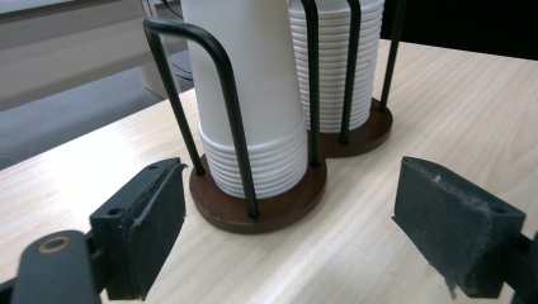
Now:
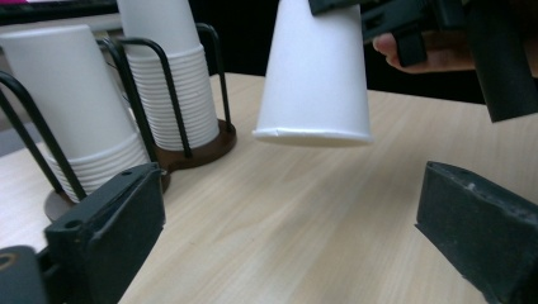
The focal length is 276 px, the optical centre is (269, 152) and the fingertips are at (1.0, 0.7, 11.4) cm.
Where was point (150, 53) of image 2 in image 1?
[339, 5]
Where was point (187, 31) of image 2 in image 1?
out of view
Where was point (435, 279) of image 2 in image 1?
out of view
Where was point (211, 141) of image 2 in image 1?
[364, 123]
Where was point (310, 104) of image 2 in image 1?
out of view
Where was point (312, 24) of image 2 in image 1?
out of view
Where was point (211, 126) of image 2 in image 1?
[368, 104]
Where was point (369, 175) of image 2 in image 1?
out of view
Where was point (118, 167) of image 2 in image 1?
[288, 158]
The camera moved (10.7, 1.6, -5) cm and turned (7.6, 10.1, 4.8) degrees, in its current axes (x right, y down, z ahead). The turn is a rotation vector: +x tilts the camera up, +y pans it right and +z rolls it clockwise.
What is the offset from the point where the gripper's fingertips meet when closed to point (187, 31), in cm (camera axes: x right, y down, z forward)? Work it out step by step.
In image 1: out of view, so can't triangulate
Depth by eye: about 25.9 cm
Right of the camera = (x - centre x) * depth / focal length = (187 - 269) * 25.9 / 276 = -7.7 cm
Down from the camera = (y - centre y) * depth / focal length = (31 - 152) * 25.9 / 276 = -11.4 cm
From the fingertips = (right, down, depth) - fingertips = (-7.7, -11.4, 25.9) - (1.0, 0.7, 11.4) = (-8.7, -12.1, 14.5) cm
Is that point where the fingertips would close? no
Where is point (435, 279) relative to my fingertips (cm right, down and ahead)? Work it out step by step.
In image 1: out of view, so can't triangulate
Depth by eye: about 16.7 cm
Right of the camera: about 10.2 cm
Down from the camera: about 7.8 cm
From the fingertips = (right, down, depth) - fingertips = (10.2, 7.8, 16.7) - (1.0, 0.7, 11.4) = (9.2, 7.1, 5.3) cm
Is that point where the fingertips would close? no
